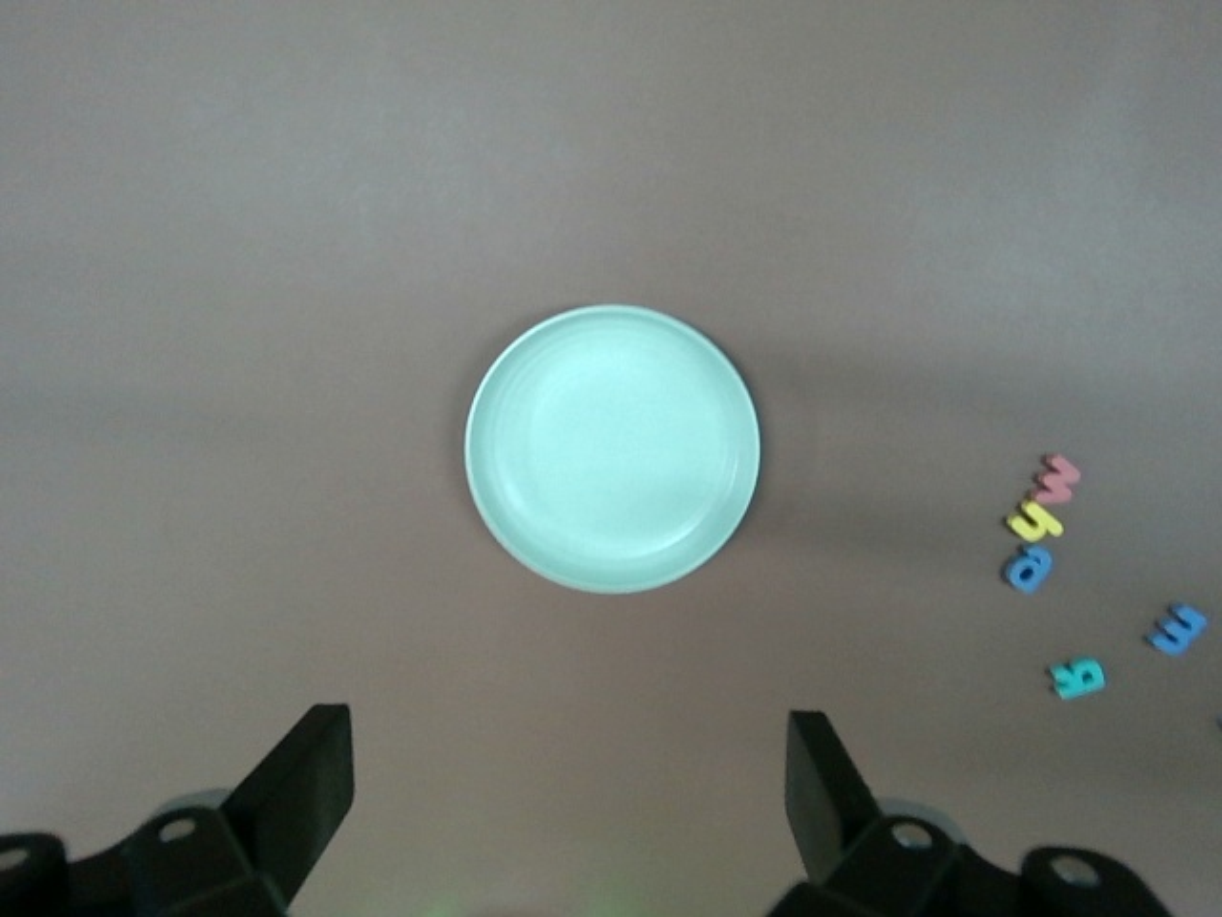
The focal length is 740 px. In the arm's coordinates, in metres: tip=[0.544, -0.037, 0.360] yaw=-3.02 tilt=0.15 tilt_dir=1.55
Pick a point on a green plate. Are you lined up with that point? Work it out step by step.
Green plate: at (613, 428)
Going straight down, the gripper lands at: (612, 433)
Offset right in the picture ≈ 0.000 m
Offset up in the picture ≈ 0.003 m
Picture right, in the arm's axes = (cos(yaw), sin(yaw)) = (cos(-3.02), sin(-3.02)) = (-0.993, -0.121)
Picture up, in the arm's axes = (-sin(yaw), cos(yaw)) = (0.121, -0.993)
Move = offset right × picture right + offset up × picture up = 0.000 × (-0.993, -0.121) + 0.003 × (0.121, -0.993) = (0.000, -0.003) m
New position = tip + move = (0.544, -0.037) + (0.000, -0.003) = (0.544, -0.040) m
Distance to move = √(0.000² + (-0.003)²) = 0.003 m
Lined up (within 0.02 m)? 0.003 < 0.02, so yes
